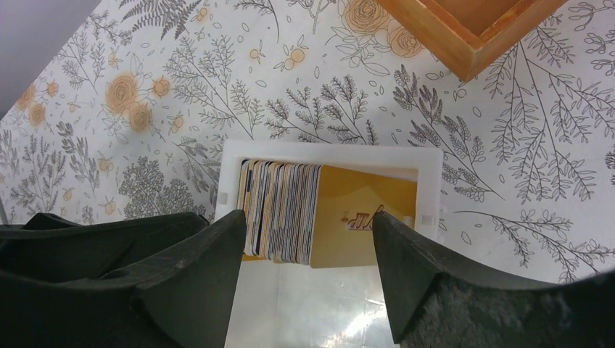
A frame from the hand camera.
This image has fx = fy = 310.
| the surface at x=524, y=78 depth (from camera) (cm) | 20 |
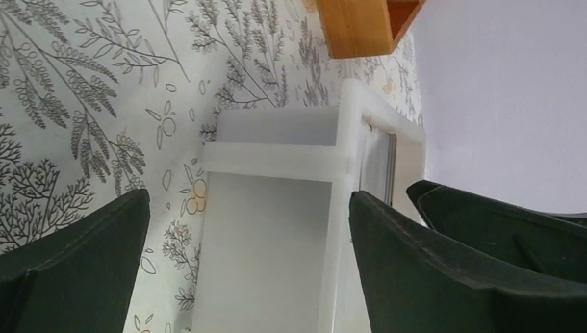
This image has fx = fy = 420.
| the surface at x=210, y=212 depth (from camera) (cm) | 21 |
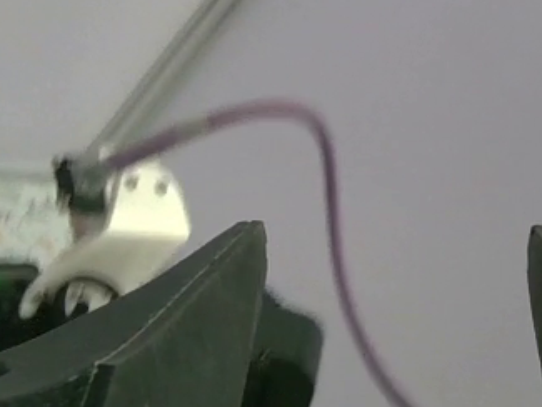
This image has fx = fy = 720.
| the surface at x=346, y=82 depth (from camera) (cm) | 80 |
